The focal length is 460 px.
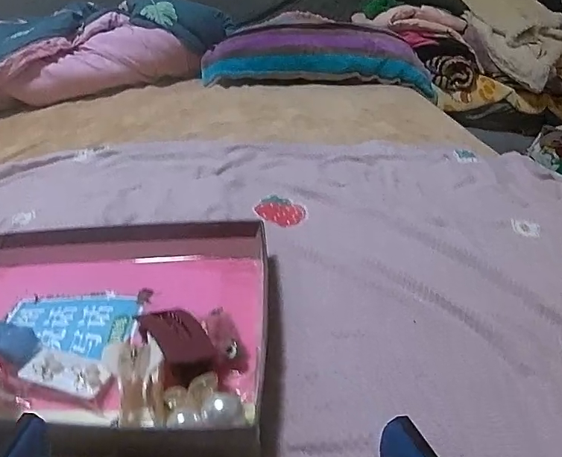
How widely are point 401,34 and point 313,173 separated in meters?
1.144

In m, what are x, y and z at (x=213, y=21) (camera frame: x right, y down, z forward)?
(-0.184, -0.641, 1.298)

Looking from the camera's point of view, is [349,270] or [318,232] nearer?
[349,270]

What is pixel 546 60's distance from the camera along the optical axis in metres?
1.372

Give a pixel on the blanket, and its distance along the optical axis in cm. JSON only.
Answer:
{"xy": [443, 332], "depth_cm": 31.9}

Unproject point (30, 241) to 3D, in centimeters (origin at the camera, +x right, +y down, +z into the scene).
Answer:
(-24.8, 0.7, 40.9)

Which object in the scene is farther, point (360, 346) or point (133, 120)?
point (133, 120)

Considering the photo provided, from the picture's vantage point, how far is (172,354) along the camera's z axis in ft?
0.830

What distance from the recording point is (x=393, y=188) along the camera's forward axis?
21.59 inches

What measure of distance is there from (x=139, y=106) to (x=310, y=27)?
1.738ft

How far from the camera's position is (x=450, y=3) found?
5.234ft

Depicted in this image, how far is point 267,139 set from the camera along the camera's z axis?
2.492 ft

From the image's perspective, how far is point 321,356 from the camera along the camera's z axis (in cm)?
30.1

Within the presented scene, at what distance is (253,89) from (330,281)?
0.858 m

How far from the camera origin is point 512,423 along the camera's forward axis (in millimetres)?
246

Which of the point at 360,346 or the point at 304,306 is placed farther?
the point at 304,306

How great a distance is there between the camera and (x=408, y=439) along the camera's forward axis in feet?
0.321

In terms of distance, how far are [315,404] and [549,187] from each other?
19.64 inches
